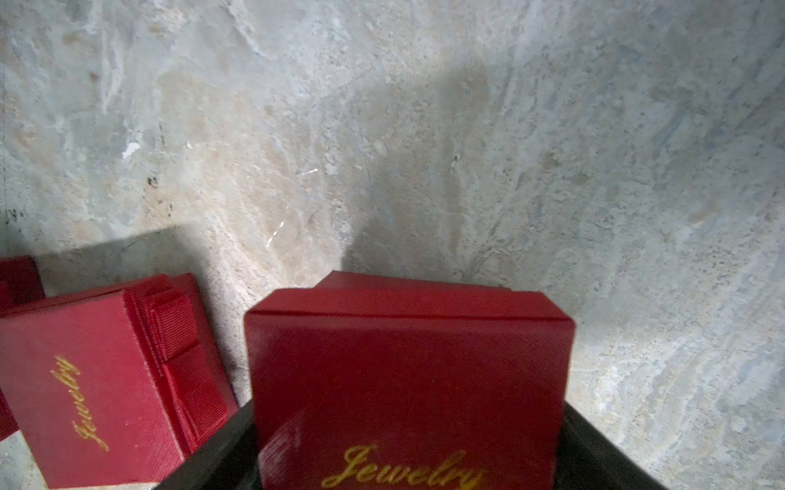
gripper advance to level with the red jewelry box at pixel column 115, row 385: 1.4 cm
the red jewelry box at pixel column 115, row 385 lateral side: left
